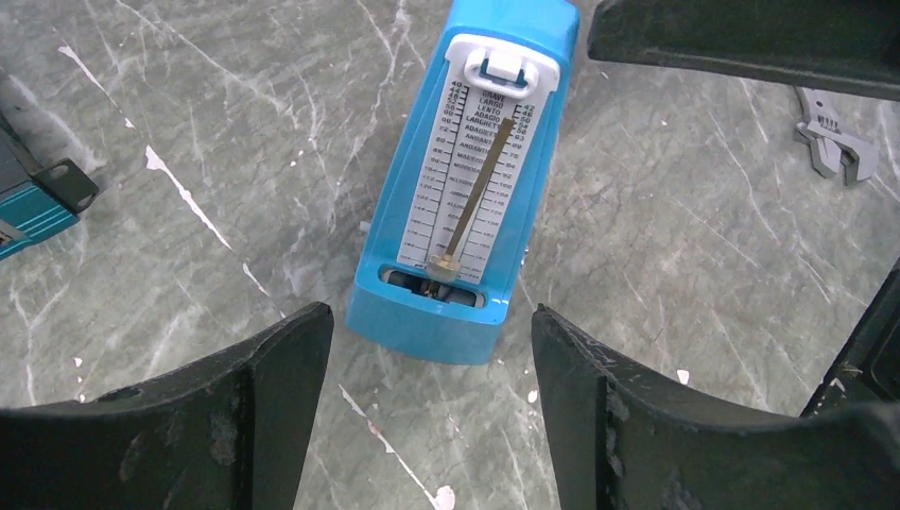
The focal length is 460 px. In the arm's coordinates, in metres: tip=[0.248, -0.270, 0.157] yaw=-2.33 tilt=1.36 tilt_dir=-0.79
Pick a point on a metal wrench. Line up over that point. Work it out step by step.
Metal wrench: at (832, 139)
Going straight down, the gripper lands at: (401, 391)
Gap right in the image ~ 0.369 m
Gap up in the image ~ 0.229 m
Image right, in the arm's axes = (cos(yaw), sin(yaw)) = (cos(-2.33), sin(-2.33)) = (-0.688, -0.725)
Image up, in the arm's axes = (-sin(yaw), cos(yaw)) = (0.725, -0.688)
Move = gap right * image right + gap up * image up = 0.369 * (-0.688, -0.725) + 0.229 * (0.725, -0.688) = (-0.088, -0.425) m
Target = tip + move = (0.248, -0.270) + (-0.088, -0.425) = (0.160, -0.695) m
Distance to move = sqrt((-0.088)**2 + (-0.425)**2) = 0.434 m
Lined up before the move (within 0.02 m)? 0.434 >= 0.02, so no
